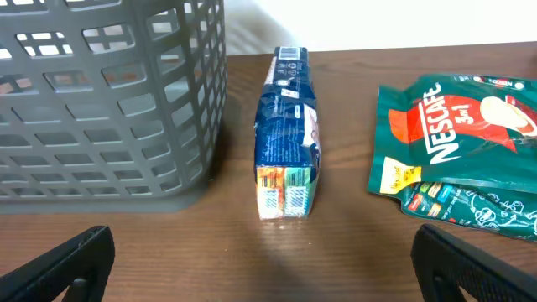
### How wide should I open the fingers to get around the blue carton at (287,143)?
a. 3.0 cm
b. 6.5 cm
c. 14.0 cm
b

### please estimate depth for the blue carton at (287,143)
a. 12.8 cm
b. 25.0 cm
b

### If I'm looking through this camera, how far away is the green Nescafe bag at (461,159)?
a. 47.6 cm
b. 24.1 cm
b

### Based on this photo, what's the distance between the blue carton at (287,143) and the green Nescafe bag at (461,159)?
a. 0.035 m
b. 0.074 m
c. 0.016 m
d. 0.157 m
d

